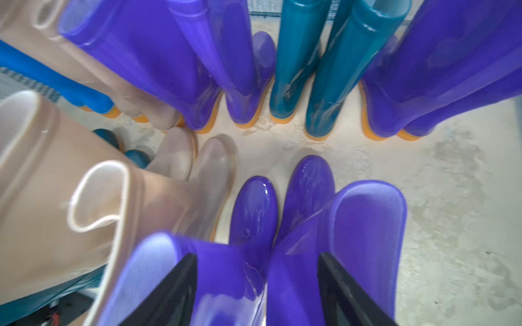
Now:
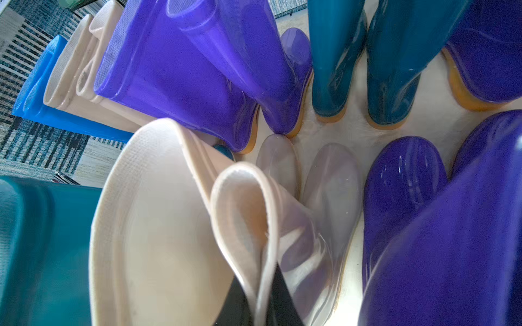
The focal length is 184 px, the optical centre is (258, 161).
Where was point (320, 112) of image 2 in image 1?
[273, 113]
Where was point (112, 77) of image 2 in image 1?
[86, 26]
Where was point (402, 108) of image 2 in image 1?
[326, 126]
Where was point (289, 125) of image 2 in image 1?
[246, 117]
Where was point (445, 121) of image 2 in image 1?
[353, 141]
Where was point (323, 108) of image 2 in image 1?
[276, 111]
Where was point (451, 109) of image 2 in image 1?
[358, 134]
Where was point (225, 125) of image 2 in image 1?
[188, 103]
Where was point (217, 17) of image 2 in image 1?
[206, 15]
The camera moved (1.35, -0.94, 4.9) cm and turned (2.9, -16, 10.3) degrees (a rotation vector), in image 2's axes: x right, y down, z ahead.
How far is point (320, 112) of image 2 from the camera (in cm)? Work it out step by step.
Same point in image 1: (273, 113)
Lens distortion: small
Without the rotation = (273, 113) rotated by (-2.9, 16, -10.3) degrees = (318, 114)
Shift in x = 318 - 320 = -2 px, too small to triangulate
Estimated depth ≈ 32.7 cm
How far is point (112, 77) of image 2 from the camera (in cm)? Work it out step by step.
Same point in image 1: (86, 26)
Lens distortion: small, but non-square pixels can throw off triangulation
Estimated depth ≈ 18.7 cm
